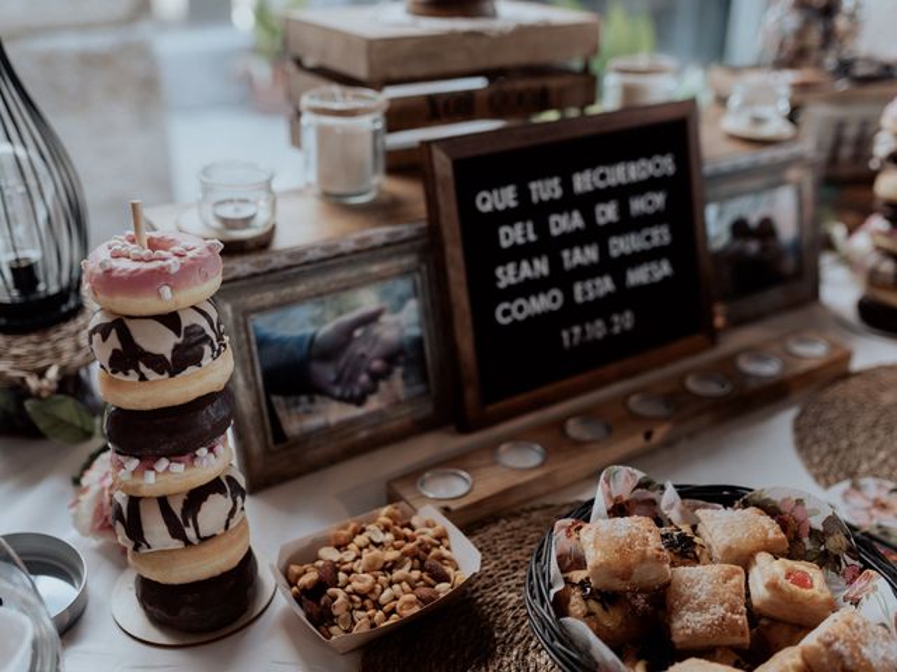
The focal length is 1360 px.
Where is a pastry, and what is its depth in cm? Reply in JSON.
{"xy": [153, 273], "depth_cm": 85.5}
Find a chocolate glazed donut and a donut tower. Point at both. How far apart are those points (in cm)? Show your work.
Chocolate glazed donut: at (168, 427), depth ≈ 89.1 cm
Donut tower: at (171, 424), depth ≈ 89.2 cm
Offset in the image plane ≈ 0.3 cm
Depth offset = 89.2 - 89.1 = 0.1 cm
Distance = sqrt(offset in the image plane^2 + depth offset^2) = sqrt(0.3^2 + 0.1^2) = 0.3 cm
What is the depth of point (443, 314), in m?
1.119
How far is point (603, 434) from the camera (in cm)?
113.6
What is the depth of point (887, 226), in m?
1.315
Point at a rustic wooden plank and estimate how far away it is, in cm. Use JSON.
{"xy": [622, 436], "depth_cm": 113.0}
